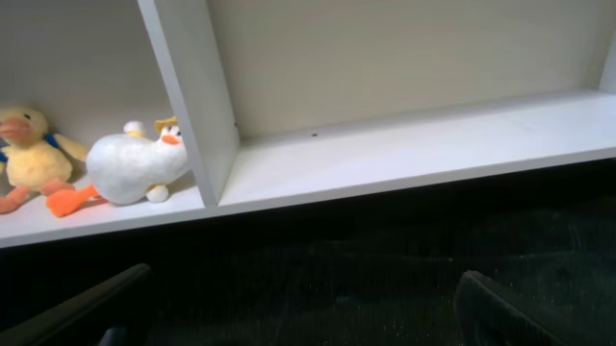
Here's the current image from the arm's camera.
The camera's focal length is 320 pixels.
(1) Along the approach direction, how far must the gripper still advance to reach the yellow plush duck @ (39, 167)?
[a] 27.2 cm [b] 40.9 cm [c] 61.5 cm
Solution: [a] 27.2 cm
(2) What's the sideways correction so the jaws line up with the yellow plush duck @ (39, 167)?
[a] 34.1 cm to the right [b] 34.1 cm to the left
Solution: [b] 34.1 cm to the left
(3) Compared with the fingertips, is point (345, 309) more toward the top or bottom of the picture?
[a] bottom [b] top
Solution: [a] bottom
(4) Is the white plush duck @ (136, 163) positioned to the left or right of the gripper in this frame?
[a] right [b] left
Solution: [b] left
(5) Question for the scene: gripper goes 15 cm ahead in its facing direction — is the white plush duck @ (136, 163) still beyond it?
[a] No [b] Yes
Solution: [b] Yes
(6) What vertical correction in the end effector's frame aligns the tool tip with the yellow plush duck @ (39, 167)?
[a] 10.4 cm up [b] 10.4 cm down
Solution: [b] 10.4 cm down
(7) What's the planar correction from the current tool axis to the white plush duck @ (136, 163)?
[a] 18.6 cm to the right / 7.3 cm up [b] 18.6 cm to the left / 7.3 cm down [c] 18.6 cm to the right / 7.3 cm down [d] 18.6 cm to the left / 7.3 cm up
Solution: [b] 18.6 cm to the left / 7.3 cm down
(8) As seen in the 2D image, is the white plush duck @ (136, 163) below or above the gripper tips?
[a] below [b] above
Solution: [b] above
